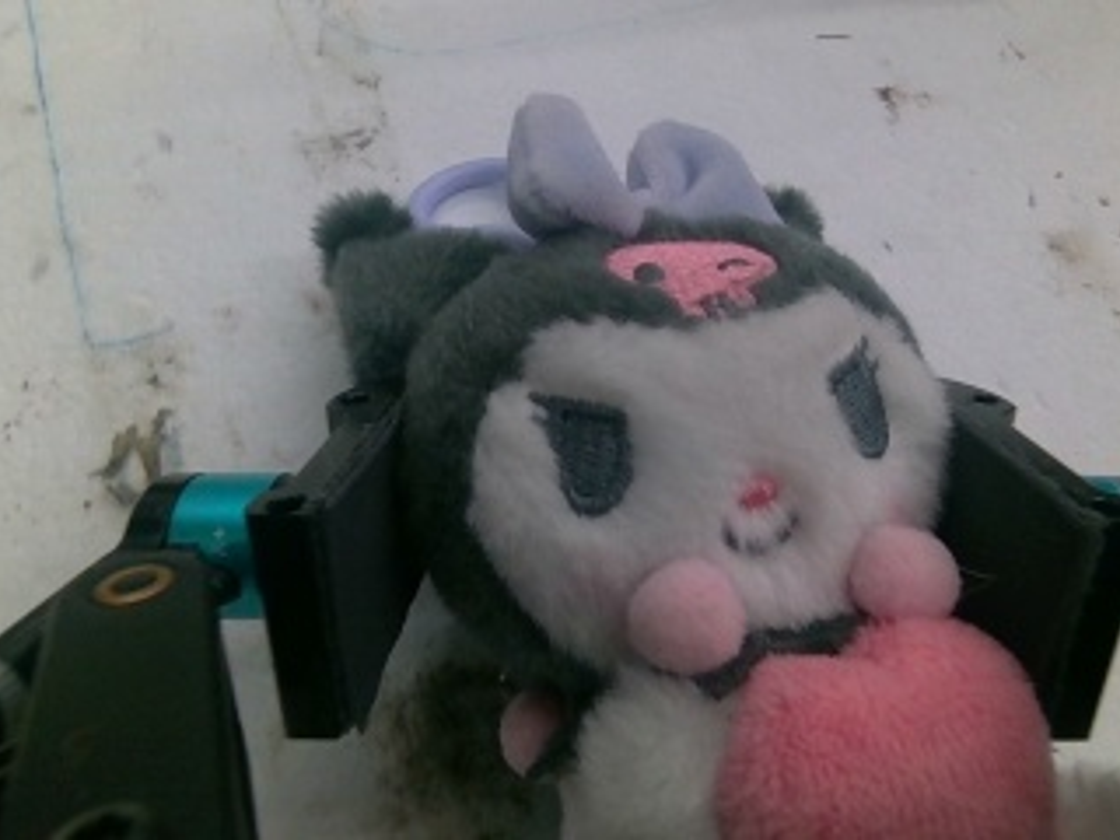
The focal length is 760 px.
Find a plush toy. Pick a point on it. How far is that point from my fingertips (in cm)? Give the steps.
Where the fingertips would meet: at (661, 463), depth ≈ 11.2 cm
Plush toy: at (666, 383), depth ≈ 7.8 cm
Forward = object depth - fingertip depth = 7.8 - 11.2 = -3.4 cm
Right of the fingertips ≈ -0.3 cm
Down from the fingertips ≈ -1.0 cm
Distance = √(forward² + right² + down²) = √((-3.4)² + (-0.3)² + (-1.0)²) = 3.6 cm
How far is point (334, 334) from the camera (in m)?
0.13
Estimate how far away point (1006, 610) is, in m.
0.08
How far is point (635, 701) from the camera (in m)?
0.07
